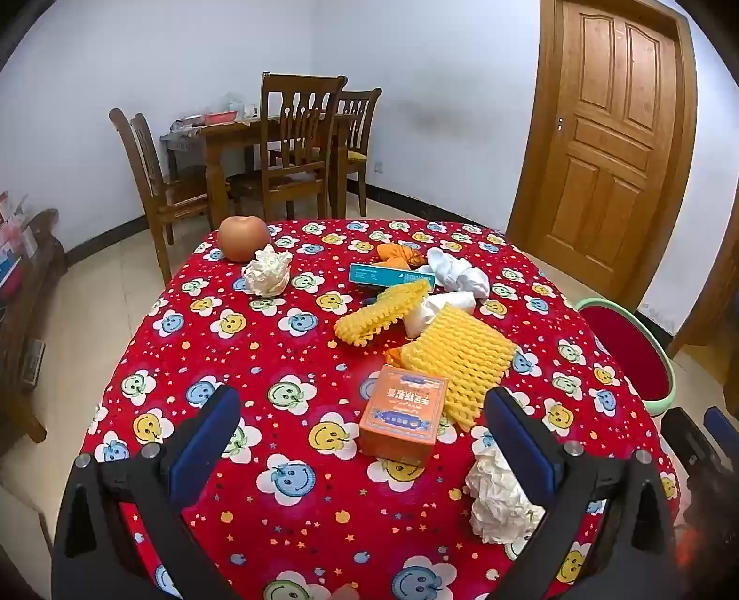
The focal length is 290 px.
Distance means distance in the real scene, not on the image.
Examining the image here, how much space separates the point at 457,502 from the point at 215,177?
50.00 inches

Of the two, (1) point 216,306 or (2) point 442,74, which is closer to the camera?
(1) point 216,306

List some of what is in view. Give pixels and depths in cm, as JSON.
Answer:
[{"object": "apple", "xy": [243, 238], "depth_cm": 35.2}]

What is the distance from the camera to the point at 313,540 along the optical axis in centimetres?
12.5

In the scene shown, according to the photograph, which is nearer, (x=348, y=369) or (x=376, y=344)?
(x=348, y=369)

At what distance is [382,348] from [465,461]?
12.7 centimetres

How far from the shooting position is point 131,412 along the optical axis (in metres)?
0.167

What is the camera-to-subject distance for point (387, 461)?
17.3 centimetres

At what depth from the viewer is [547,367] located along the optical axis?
0.248 m

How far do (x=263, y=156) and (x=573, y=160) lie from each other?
1723 mm

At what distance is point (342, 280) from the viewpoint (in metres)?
0.349

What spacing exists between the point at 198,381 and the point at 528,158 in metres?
1.776

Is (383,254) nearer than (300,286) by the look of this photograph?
No

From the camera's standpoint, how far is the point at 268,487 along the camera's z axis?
14.9cm

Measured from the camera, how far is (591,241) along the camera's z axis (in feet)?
4.619

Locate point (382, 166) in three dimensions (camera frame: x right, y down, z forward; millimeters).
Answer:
(107, -1060, 2131)

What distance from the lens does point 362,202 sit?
1944mm

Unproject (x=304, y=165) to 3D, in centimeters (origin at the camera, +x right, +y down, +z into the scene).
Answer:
(-29.5, -61.9, 120.4)
